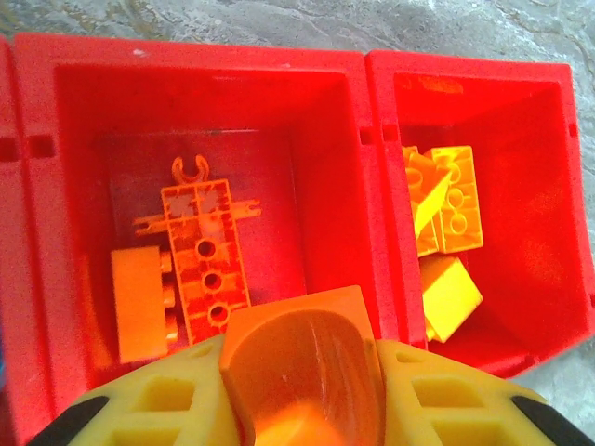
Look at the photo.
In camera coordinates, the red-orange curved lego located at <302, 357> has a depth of 7.5 centimeters.
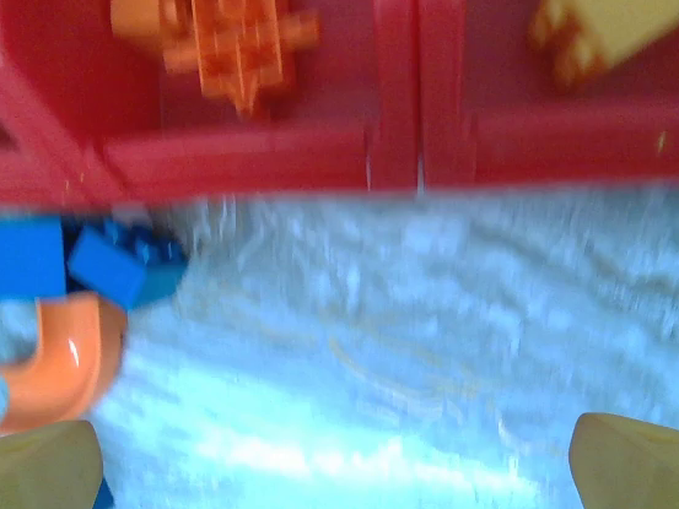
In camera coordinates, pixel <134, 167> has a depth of 16.4 centimeters.
